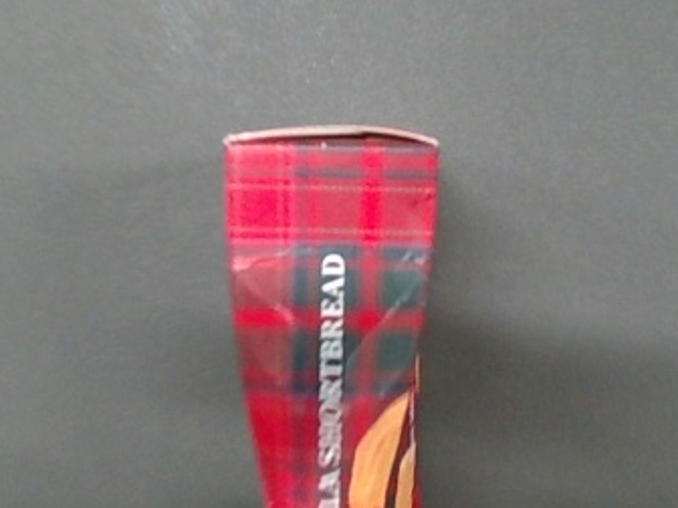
<question>How far does the spot at column 311, row 384 lie from the point of view of this shot?
a. 25.2 in b. 9.8 in c. 6.1 in d. 15.8 in</question>
<answer>c.</answer>
<question>From the camera, how far is the spot at column 29, row 206?
a. 9.8 in b. 19.6 in</question>
<answer>a.</answer>
<question>From the spot at column 29, row 206, how far is the spot at column 525, row 396?
a. 23.7 in b. 3.6 in c. 12.6 in d. 6.7 in</question>
<answer>d.</answer>
<question>how far is it the spot at column 592, row 1 to the spot at column 598, row 15</question>
<answer>0.2 in</answer>
<question>Based on this photo, what's the distance between the spot at column 216, row 442 and the spot at column 311, row 384?
a. 4.4 in b. 10.2 in c. 6.7 in</question>
<answer>a.</answer>
